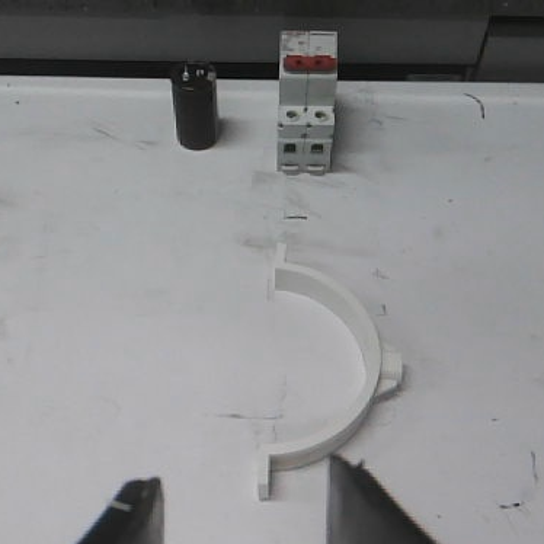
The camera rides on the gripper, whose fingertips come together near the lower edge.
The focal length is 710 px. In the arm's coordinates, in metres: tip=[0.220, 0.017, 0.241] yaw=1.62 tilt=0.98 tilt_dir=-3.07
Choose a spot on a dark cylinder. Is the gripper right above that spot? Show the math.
Dark cylinder: at (192, 79)
Spot straight below the gripper: below the picture
Error right in the picture: about -0.038 m
Error up in the picture: about 0.356 m
Picture right, in the arm's axes = (cos(yaw), sin(yaw)) = (cos(1.62), sin(1.62)) = (-0.049, 0.999)
Picture up, in the arm's axes = (-sin(yaw), cos(yaw)) = (-0.999, -0.049)
Move = error right * picture right + error up * picture up = -0.038 * (-0.049, 0.999) + 0.356 * (-0.999, -0.049) = (-0.354, -0.055) m
Goal = tip + move = (0.220, 0.017) + (-0.354, -0.055) = (-0.134, -0.038) m
Distance to move = sqrt((-0.354)^2 + (-0.055)^2) = 0.358 m
Lined up (within 0.02 m)? 0.358 >= 0.02, so no
